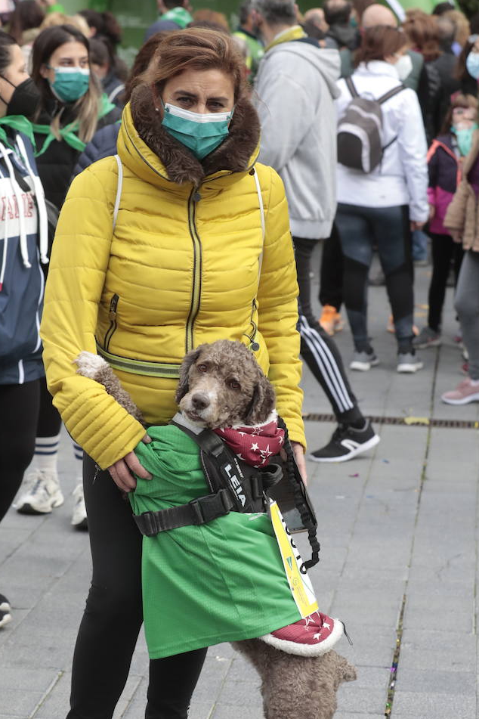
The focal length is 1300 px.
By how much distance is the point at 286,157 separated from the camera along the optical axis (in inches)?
282

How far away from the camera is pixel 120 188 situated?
10.8ft

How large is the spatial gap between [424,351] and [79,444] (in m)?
6.90

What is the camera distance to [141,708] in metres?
4.22

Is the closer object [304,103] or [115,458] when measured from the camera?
[115,458]

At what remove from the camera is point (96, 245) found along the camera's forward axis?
128 inches

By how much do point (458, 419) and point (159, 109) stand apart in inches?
205

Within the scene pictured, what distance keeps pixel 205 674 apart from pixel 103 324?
164cm

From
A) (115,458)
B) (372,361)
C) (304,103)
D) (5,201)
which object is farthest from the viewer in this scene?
(372,361)

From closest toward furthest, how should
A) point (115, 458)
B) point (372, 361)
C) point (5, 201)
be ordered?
1. point (115, 458)
2. point (5, 201)
3. point (372, 361)

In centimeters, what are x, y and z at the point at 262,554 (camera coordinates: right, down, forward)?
(6, 49, 327)

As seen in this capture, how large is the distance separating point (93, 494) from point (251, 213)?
85 cm

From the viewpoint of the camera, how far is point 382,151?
8730 millimetres

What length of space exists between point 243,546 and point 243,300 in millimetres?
646

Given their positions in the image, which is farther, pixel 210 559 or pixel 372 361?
pixel 372 361

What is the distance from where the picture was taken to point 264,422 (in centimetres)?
328

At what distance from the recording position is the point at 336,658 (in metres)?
3.36

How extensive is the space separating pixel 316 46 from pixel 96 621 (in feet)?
15.6

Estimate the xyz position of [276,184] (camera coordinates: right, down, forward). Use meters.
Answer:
(0.10, -0.48, 3.56)

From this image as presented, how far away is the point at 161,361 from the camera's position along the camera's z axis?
10.9 ft

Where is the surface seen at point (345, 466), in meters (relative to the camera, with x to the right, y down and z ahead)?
(0.59, 0.59, 7.19)

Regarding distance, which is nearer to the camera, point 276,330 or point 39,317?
point 276,330

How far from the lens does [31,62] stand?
634 cm
